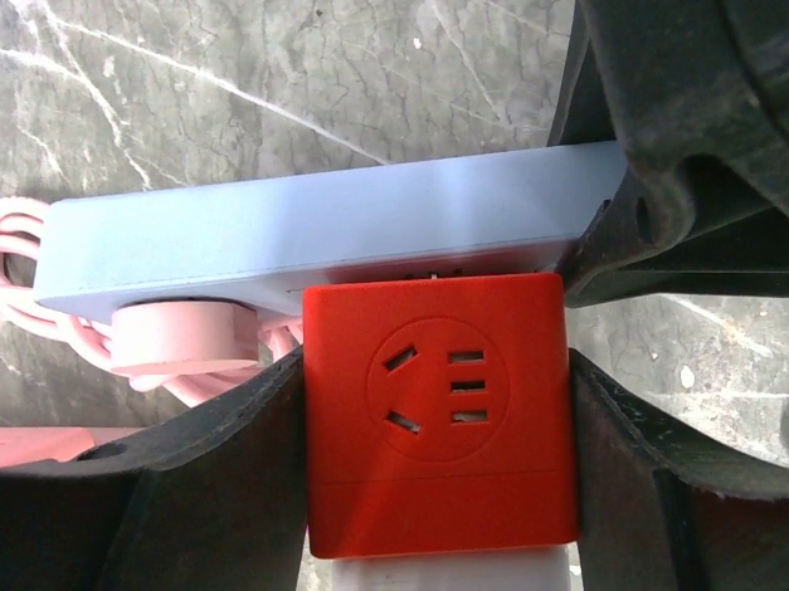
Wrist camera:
Since the red cube plug near (x=436, y=409) won't move, the pale blue-grey power strip must go to the right in the image to meet it.
In this photo, the way the pale blue-grey power strip must go, left or right, to reach the pink round plug near (x=178, y=343) is left.
In image terms, the vertical direction the pale blue-grey power strip must move to reach the pink round plug near (x=178, y=343) is down.
Sliding the pale blue-grey power strip over to the red cube plug near (x=436, y=409) would move it in the image in this vertical direction: down.
